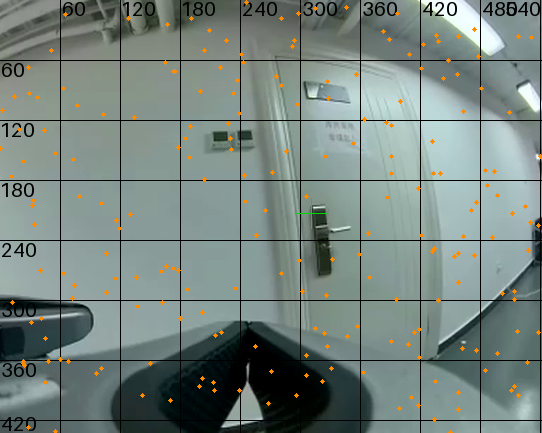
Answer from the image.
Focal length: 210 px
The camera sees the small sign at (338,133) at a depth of 1.047m.
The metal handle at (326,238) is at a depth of 0.970m.
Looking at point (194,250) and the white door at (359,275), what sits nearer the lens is point (194,250).
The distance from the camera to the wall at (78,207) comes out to 0.679m.
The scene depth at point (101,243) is 0.700m.
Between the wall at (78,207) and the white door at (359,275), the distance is 1.332m.
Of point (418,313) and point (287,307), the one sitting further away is point (418,313).
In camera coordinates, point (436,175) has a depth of 1.246m.
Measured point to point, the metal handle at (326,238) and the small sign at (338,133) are 0.545m apart.
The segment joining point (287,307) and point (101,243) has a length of 0.837m.
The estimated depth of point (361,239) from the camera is 1.034m.
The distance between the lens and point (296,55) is 1.026m.
